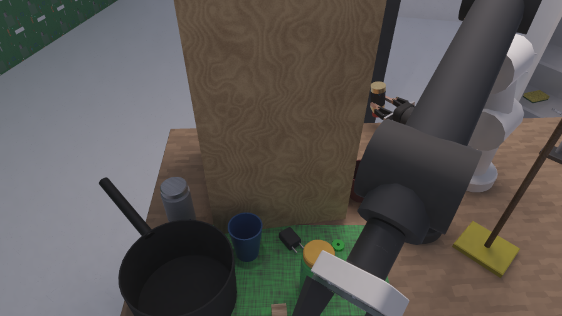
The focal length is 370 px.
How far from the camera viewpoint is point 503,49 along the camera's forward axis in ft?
1.671

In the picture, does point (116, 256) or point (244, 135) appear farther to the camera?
point (116, 256)

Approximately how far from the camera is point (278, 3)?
533 millimetres

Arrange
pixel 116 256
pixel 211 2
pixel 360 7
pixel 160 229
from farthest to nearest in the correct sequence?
1. pixel 116 256
2. pixel 160 229
3. pixel 360 7
4. pixel 211 2

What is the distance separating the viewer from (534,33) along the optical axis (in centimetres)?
172.2

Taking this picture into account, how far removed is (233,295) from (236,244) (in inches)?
4.00

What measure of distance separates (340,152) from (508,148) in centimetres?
64.7

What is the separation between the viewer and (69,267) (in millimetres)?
1605

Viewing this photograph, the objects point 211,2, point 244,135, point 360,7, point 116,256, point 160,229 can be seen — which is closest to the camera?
point 211,2

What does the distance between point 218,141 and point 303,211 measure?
0.281 m

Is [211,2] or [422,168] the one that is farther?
[211,2]

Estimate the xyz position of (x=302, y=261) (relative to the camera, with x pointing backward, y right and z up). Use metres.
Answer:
(-0.666, 0.039, -0.185)

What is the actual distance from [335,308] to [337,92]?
0.411m

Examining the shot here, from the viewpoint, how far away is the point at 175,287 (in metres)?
0.750

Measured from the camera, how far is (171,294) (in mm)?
737

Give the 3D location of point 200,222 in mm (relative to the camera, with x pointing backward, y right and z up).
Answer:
(-734, -158, -126)

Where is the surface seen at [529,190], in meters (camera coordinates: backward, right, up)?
(-0.964, 0.640, -0.085)

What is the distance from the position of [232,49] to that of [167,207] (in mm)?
379

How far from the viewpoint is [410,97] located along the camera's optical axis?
2.639m

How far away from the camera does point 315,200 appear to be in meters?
0.829

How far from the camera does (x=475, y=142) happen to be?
0.883m

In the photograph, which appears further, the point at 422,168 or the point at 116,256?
the point at 116,256

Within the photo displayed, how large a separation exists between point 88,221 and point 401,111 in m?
1.534
